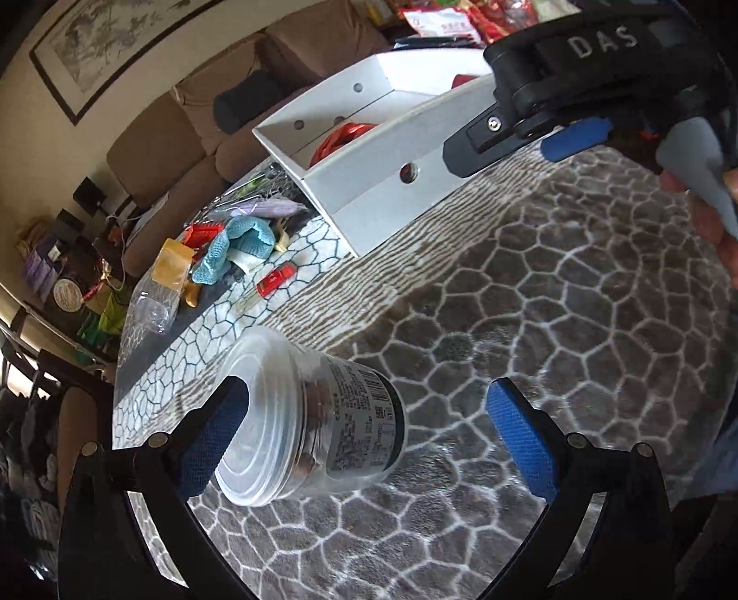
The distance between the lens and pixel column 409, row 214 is 258 mm.
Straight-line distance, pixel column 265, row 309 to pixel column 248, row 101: 1299 mm.
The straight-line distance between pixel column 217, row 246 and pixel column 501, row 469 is 324 mm.
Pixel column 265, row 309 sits 283 mm from the camera.
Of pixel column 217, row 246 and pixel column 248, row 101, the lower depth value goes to pixel column 217, row 246.
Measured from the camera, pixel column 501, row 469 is 129 mm away.
